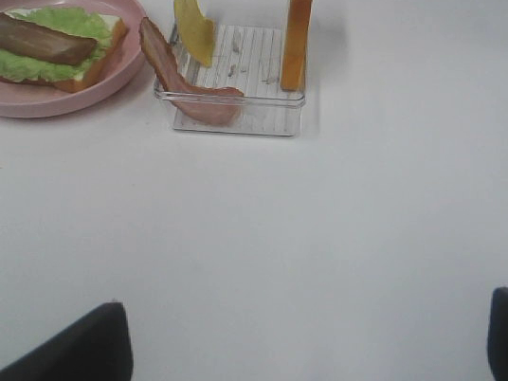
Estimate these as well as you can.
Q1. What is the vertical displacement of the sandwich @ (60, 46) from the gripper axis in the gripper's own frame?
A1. Up by 4.9 cm

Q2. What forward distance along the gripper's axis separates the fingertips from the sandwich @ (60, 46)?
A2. ~38.6 cm

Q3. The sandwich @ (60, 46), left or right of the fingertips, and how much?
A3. Left by 22.5 cm

